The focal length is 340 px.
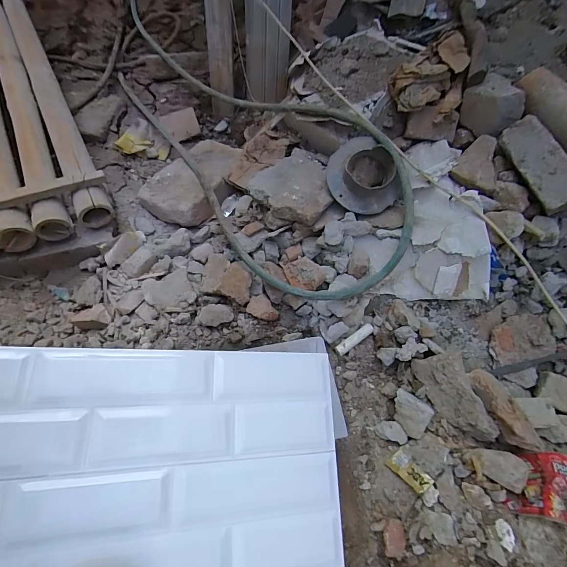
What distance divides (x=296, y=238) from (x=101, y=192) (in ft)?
1.609

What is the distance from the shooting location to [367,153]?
2.451 ft

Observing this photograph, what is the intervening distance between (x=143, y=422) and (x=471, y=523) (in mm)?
544

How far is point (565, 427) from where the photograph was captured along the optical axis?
0.595 meters

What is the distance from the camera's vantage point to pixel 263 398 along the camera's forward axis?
506 mm

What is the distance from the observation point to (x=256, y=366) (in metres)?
0.517

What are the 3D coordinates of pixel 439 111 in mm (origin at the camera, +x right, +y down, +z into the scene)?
(353, -390, 759)

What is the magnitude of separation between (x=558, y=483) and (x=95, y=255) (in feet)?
3.384

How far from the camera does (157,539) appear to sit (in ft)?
1.336

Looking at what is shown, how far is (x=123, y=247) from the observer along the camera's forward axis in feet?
2.733

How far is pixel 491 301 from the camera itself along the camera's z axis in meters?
0.725

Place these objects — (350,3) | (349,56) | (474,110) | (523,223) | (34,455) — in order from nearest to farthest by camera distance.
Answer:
(34,455) → (523,223) → (474,110) → (349,56) → (350,3)

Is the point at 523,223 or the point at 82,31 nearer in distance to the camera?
the point at 523,223

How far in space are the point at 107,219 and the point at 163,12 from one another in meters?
1.027

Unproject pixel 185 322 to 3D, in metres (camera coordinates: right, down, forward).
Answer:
(-0.218, 0.086, 0.740)

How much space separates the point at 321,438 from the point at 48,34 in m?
1.699

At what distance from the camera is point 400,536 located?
0.573 m

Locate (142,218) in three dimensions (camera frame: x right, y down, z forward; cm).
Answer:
(-38.6, -17.9, 92.1)

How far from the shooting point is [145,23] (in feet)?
4.301

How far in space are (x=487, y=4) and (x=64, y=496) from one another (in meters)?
1.324

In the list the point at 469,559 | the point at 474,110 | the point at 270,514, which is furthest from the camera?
the point at 474,110

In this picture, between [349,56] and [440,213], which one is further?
[349,56]
